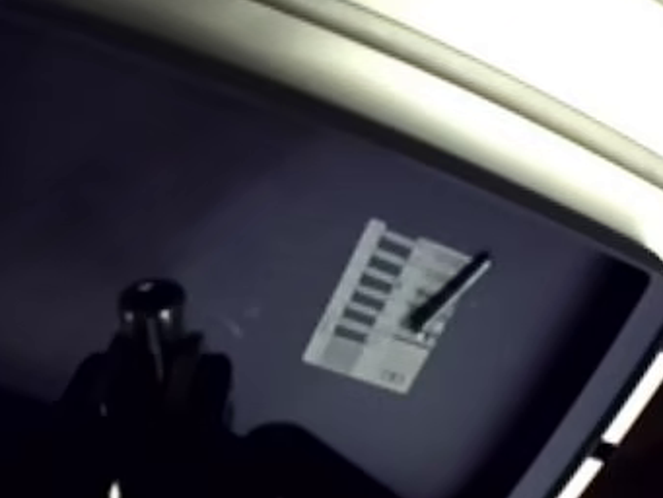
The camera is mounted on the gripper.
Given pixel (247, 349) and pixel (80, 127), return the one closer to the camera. Pixel (80, 127), it seems.
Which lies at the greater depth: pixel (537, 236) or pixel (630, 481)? Pixel (630, 481) is the farther one.
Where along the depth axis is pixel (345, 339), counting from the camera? Estimated at 22.4 centimeters.
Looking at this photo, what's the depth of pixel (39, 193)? Pixel (39, 193) sits about 19.8 centimeters away.
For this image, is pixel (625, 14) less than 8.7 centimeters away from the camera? nope
